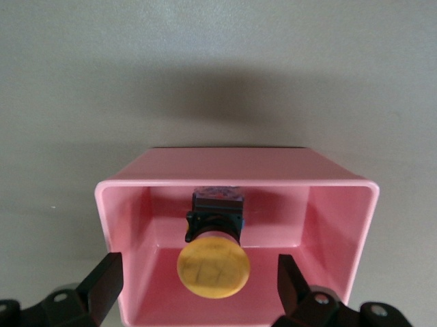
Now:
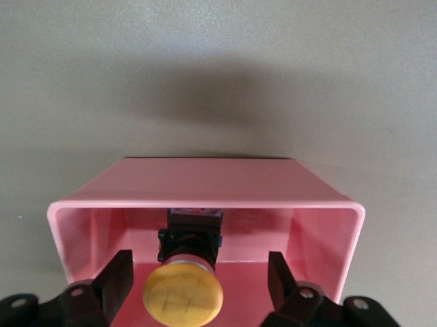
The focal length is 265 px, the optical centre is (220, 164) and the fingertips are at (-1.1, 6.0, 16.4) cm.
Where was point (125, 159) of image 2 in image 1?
[152, 149]
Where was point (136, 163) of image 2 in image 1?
[163, 151]
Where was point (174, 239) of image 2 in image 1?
[201, 220]
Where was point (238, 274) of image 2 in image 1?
[258, 258]
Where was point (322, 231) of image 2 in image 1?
[337, 212]
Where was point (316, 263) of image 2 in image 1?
[330, 246]
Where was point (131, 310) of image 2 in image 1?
[157, 291]
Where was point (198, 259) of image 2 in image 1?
[225, 235]
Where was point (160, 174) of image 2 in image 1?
[185, 160]
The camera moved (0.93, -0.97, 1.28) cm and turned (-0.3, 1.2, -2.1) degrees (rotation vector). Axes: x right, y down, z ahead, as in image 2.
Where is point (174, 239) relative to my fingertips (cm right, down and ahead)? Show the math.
In image 1: (201, 220)
Lens distortion: small
With the camera's turn undone = (201, 220) rotated by (0.3, -1.2, 2.1) degrees = (193, 218)
Parallax in y = 218 - 239 = -21 px
Pixels from centre = 218 - 164 = 54 px
Depth = (focal length * move down - pixels from centre * move ahead) / parallax = (265 * (-0.97) - 54 * 1.28) / (-21) = (-257.05 - 69.12) / (-21) = -326.17 / (-21) = 15.5 cm
Right of the camera = (x - centre x) * depth / focal length = (174 - 220) * 15.5 / 265 = -2.7 cm
Down from the camera = (y - centre y) * depth / focal length = (239 - 164) * 15.5 / 265 = 4.4 cm
From the fingertips = (right, down, depth) - fingertips = (-2.7, 4.4, 15.5) - (-1.1, 6.0, 16.4) = (-1.6, -1.6, -0.9) cm
If I closed now, would that point be between the fingertips? maybe
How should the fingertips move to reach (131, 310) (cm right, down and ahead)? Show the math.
In image 1: (157, 291)
Lens distortion: small
With the camera's turn undone = (157, 291) rotated by (0.3, -1.2, 2.1) degrees = (147, 287)
Parallax in y = 287 - 310 = -23 px
Pixels from centre = 287 - 164 = 123 px
Depth = (focal length * move down - pixels from centre * move ahead) / parallax = (265 * (-0.97) - 123 * 1.28) / (-23) = (-257.05 - 157.44) / (-23) = -414.49 / (-23) = 18.0 cm
Right of the camera ~ -6.1 cm
Down from the camera ~ 10.1 cm
From the fingertips = (right, down, depth) - fingertips = (-6.1, 10.1, 18.0) - (-1.1, 6.0, 16.4) = (-5.0, 4.1, 1.6) cm
If I closed now, would that point be between the fingertips? no
